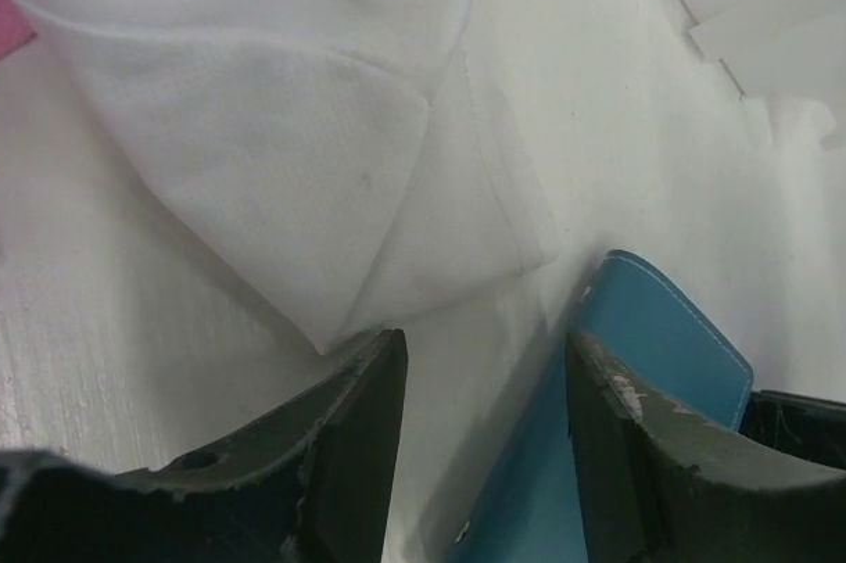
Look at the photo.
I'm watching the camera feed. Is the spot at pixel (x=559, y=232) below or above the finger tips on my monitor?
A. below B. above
B
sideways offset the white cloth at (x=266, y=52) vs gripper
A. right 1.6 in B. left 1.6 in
B
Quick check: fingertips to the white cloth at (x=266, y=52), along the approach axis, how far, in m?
0.022 m
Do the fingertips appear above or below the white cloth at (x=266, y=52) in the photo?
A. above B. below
B
